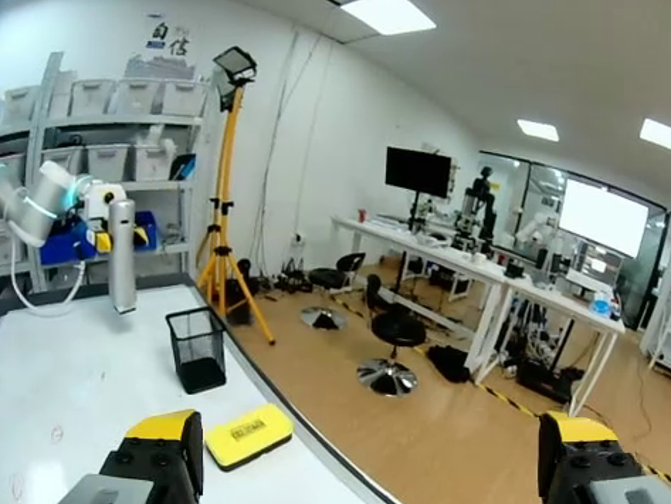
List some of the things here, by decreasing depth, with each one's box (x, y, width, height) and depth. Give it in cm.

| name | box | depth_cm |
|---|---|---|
| black monitor | [386, 146, 65, 51] | 233.7 |
| black stool | [301, 253, 64, 76] | 210.8 |
| yellow tripod | [196, 84, 79, 261] | 198.0 |
| black stool | [357, 274, 69, 124] | 169.9 |
| white projection screen | [559, 179, 89, 79] | 147.2 |
| white storage bin | [133, 145, 37, 37] | 133.6 |
| white storage bin | [162, 81, 44, 35] | 127.3 |
| black mesh pen holder | [166, 307, 60, 86] | 41.0 |
| yellow whiteboard eraser | [204, 403, 88, 68] | 28.1 |

